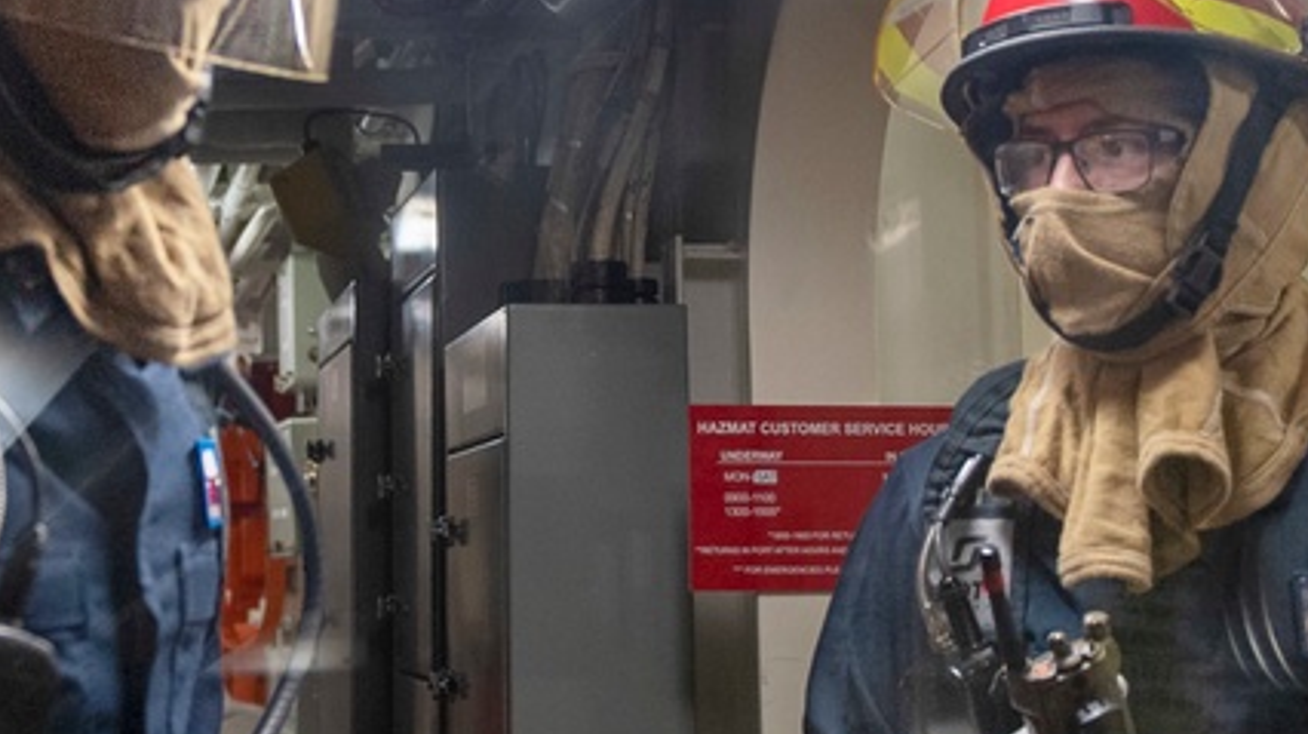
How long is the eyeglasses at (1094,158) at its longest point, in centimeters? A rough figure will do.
14 cm
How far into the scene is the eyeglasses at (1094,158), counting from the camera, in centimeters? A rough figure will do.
204 cm
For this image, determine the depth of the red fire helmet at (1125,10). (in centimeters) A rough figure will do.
213 cm
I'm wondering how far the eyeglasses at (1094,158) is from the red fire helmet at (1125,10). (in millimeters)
150 mm
